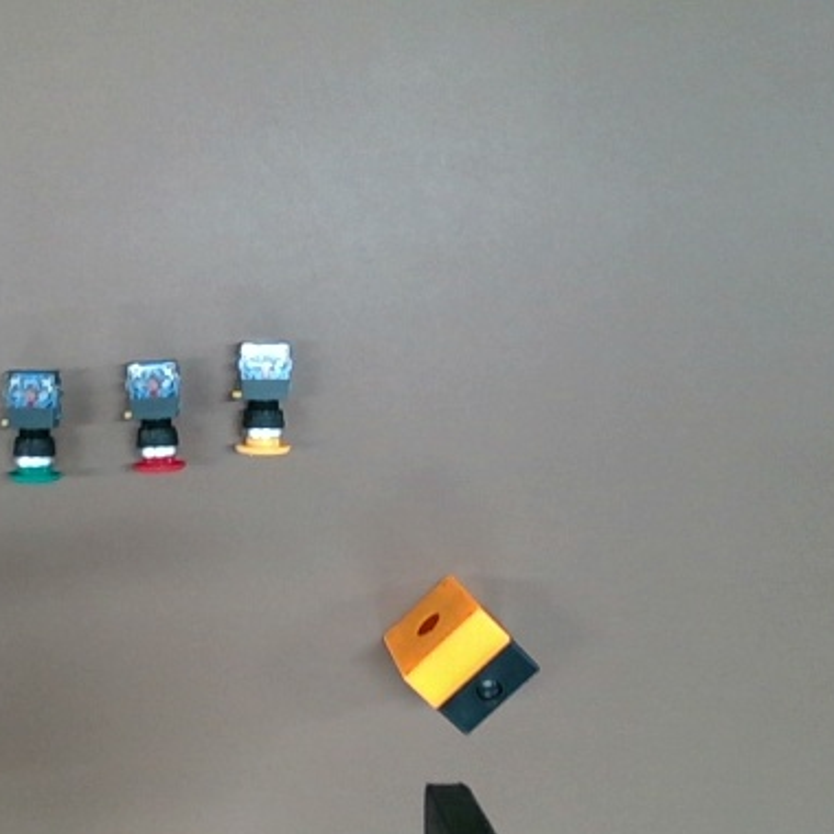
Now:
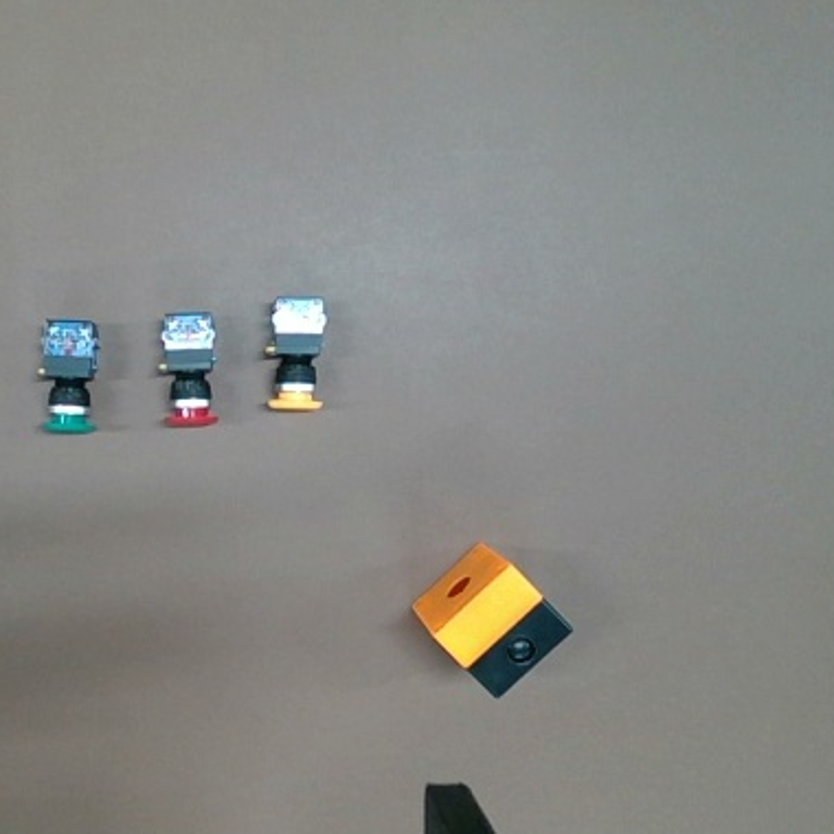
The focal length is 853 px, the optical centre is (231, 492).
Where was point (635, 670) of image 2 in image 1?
[602, 691]
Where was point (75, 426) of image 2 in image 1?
[41, 477]
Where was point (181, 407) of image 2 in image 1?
[148, 455]
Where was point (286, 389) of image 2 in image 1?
[253, 435]
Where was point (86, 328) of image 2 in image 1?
[48, 378]
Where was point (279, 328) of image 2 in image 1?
[245, 373]
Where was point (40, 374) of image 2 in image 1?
[3, 424]
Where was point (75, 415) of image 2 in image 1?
[40, 467]
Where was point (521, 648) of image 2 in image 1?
[489, 687]
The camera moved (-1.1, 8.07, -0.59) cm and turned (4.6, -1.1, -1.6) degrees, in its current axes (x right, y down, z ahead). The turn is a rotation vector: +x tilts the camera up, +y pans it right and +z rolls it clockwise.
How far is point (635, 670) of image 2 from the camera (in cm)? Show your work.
Match in image 1: (602, 691)
Lens distortion: small
Corrected for the turn = (602, 691) rotated by (-4.6, 1.1, 1.6) degrees = (624, 778)
Shift in y = 778 - 670 = 108 px
Pixels from centre = 778 - 492 = 286 px
Depth = (focal length * move down - pixels from centre * move ahead) / shift = (853 * 8.07 - 286 * (-0.59)) / 108 = (6883.71 - (-168.74)) / 108 = 7052.45 / 108 = 65.3 cm
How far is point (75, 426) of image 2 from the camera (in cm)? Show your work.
Match in image 1: (41, 477)
Lens distortion: small
Corrected for the turn = (41, 477) rotated by (-4.6, 1.1, 1.6) degrees = (57, 540)
Shift in y = 540 - 426 = 114 px
Pixels from centre = 540 - 492 = 48 px
Depth = (focal length * move down - pixels from centre * move ahead) / shift = (853 * 8.07 - 48 * (-0.59)) / 114 = (6883.71 - (-28.32)) / 114 = 6912.03 / 114 = 60.6 cm
